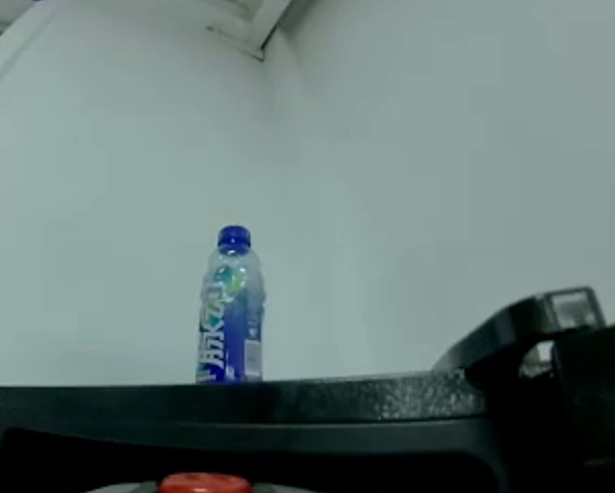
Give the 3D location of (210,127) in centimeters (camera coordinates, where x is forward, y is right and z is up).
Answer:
(96.9, -28.6, 39.2)

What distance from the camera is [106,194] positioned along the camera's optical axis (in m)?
0.62

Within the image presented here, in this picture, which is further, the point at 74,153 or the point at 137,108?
the point at 137,108

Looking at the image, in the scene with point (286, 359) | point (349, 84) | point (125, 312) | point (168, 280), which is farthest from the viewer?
point (349, 84)

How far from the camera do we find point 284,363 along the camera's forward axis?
2.236ft

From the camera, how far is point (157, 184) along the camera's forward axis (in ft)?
2.37

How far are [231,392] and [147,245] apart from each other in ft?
1.91

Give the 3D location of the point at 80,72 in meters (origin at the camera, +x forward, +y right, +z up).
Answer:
(0.780, -0.640, 0.599)

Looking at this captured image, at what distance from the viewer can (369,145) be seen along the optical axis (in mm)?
855

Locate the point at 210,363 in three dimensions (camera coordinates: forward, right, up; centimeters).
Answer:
(25.5, -8.5, -10.5)

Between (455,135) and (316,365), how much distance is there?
571 millimetres

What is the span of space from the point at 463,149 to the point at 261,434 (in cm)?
68.7

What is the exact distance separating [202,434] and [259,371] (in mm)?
154

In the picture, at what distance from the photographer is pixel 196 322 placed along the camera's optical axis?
596mm

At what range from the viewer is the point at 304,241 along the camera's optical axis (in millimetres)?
858

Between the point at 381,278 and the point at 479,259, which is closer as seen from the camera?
the point at 479,259

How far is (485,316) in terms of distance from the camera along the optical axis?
0.51 meters

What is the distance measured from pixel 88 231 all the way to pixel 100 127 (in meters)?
0.35

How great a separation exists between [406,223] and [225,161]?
21.03 inches

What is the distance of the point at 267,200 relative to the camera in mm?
937

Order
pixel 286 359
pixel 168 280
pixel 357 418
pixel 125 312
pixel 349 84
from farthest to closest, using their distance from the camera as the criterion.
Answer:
pixel 349 84, pixel 286 359, pixel 168 280, pixel 125 312, pixel 357 418

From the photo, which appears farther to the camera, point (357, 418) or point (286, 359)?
point (286, 359)

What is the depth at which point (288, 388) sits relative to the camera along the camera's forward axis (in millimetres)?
127
